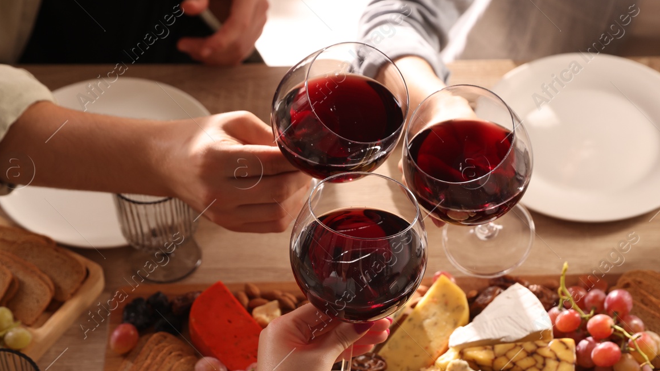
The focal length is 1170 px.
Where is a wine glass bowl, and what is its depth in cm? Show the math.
Location: (340, 111)
Opposite edges: (286, 156), (393, 65)
Size in pixels = sqrt((393 - 286)^2 + (156 - 65)^2) = 140 px
Physical size: about 11.5 cm
Depth = focal length * physical size / size in pixels = 1170 * 11.5 / 140 = 96.1 cm
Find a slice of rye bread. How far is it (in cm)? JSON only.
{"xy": [43, 262], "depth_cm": 114.9}
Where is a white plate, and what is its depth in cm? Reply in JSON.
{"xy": [603, 135], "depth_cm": 127.7}
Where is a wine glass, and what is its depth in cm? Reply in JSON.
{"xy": [357, 280], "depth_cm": 85.7}
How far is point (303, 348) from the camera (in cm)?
90.2
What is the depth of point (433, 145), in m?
0.996
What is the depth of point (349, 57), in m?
0.966
